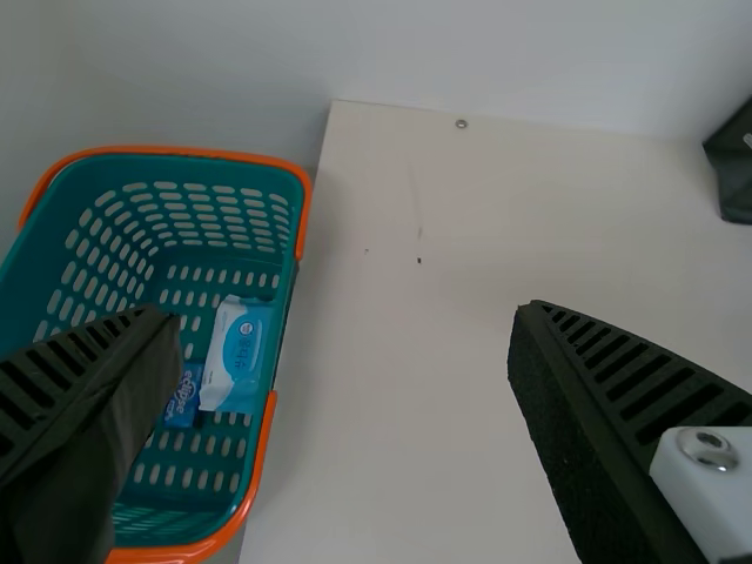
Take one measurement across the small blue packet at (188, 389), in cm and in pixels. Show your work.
Real size ≈ 7.6 cm
Opposite edges: (174, 427), (198, 363)
Apparent size = sqrt((198 - 174)^2 + (427 - 363)^2) = 68 px
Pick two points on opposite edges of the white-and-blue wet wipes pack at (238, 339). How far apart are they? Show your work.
Real size ≈ 13.8 cm
Opposite edges: (225, 410), (247, 298)
Apparent size = sqrt((247 - 225)^2 + (410 - 298)^2) = 114 px
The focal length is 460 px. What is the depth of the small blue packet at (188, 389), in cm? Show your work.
Depth = focal length * real size / apparent size = 460 * 7.6 / 68 = 51.4 cm
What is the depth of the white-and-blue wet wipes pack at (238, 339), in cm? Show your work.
Depth = focal length * real size / apparent size = 460 * 13.8 / 114 = 55.7 cm
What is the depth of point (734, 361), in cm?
45.9
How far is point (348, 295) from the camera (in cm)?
47.5
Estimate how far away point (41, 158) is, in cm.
59.4
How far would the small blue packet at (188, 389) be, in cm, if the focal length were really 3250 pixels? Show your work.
Depth = focal length * real size / apparent size = 3250 * 7.6 / 68 = 363.2 cm
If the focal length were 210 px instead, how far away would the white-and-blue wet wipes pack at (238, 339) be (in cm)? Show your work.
Depth = focal length * real size / apparent size = 210 * 13.8 / 114 = 25.4 cm
